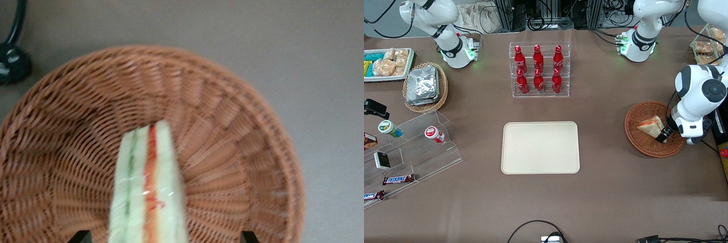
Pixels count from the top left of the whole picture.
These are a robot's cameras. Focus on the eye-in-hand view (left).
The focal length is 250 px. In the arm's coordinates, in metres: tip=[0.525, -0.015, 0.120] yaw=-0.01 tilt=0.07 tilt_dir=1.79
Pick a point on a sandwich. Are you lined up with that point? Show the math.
Sandwich: pixel (147, 210)
Spot straight below the gripper: (170, 225)
Error right in the image ≈ -0.018 m
Error up in the image ≈ 0.009 m
Image right, in the arm's axes = (cos(yaw), sin(yaw)) = (cos(-0.01), sin(-0.01)) = (1.000, -0.010)
Image up, in the arm's axes = (-sin(yaw), cos(yaw)) = (0.010, 1.000)
Move = error right × image right + error up × image up = -0.018 × (1.000, -0.010) + 0.009 × (0.010, 1.000) = (-0.018, 0.009) m
Target = tip + move = (0.525, -0.015) + (-0.018, 0.009) = (0.507, -0.006) m
Distance to move = √((-0.018)² + 0.009²) = 0.02012 m
Lined up (within 0.02 m)? 0.02012 ≥ 0.02, so no
